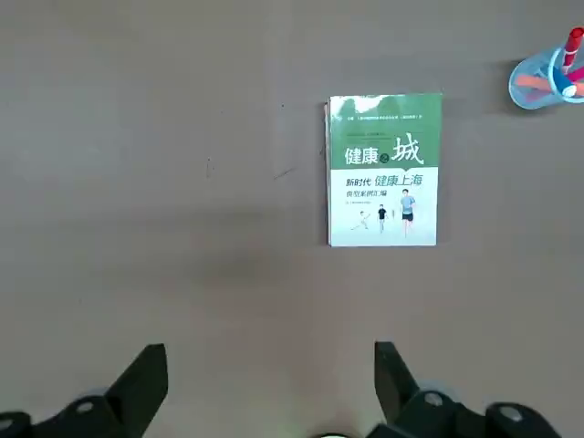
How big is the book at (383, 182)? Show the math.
True size ≈ 23.9 cm
Opposite edges: (383, 95), (383, 245)
Size in the image = 245 - 95 = 150 px
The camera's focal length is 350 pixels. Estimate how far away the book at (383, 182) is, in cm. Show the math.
Distance from the camera = focal length * true size / size in the image = 350 * 23.9 / 150 = 55.8 cm
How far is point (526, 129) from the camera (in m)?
0.59
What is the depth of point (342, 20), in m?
0.56
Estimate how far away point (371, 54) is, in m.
0.57
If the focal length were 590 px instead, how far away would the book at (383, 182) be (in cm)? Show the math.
Distance from the camera = focal length * true size / size in the image = 590 * 23.9 / 150 = 94.0 cm
